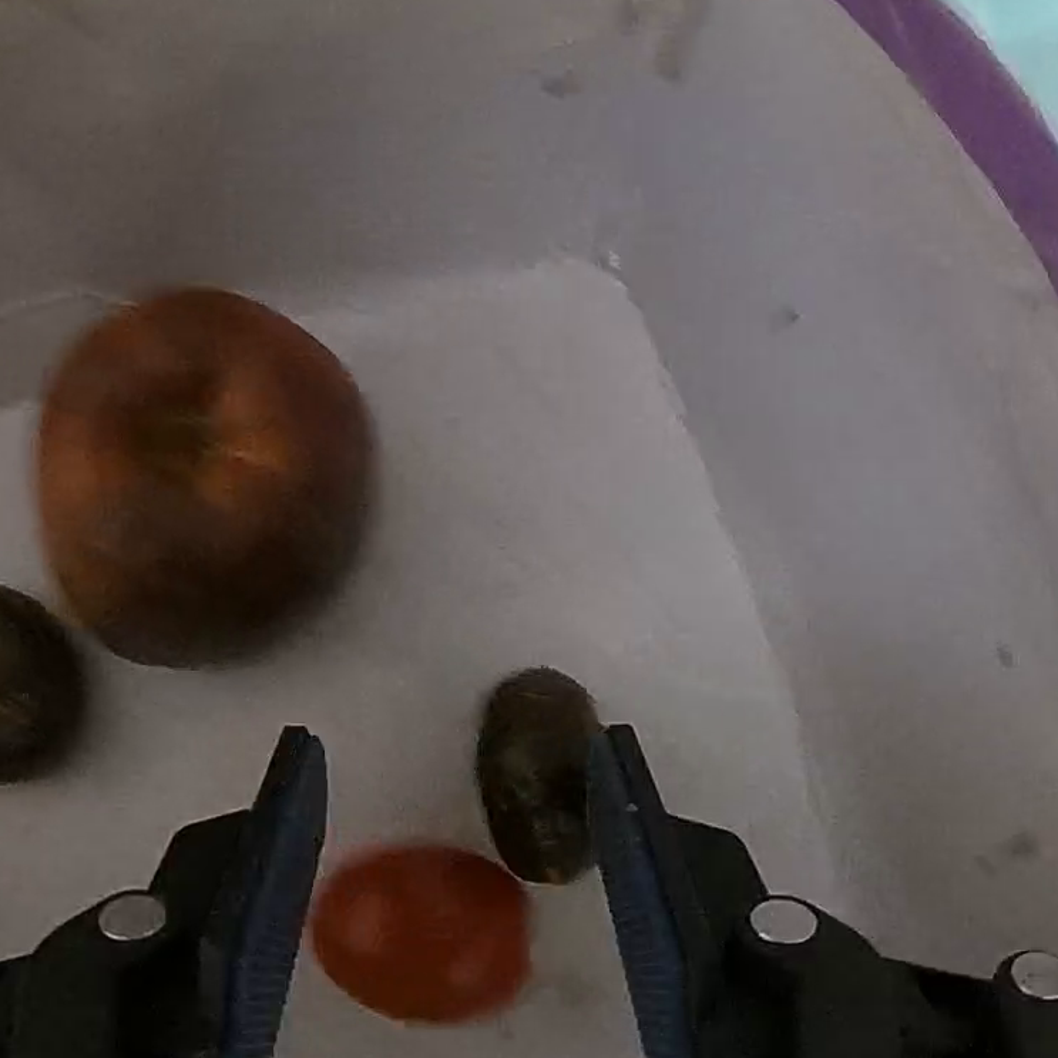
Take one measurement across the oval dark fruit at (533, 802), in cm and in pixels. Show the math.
Real size ≈ 3.7 cm
Opposite edges: (528, 882), (542, 666)
Size in the image = √((542 - 528)² + (882 - 666)²) = 216 px
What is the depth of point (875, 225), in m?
0.115
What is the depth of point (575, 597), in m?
0.176
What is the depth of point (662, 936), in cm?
7.7
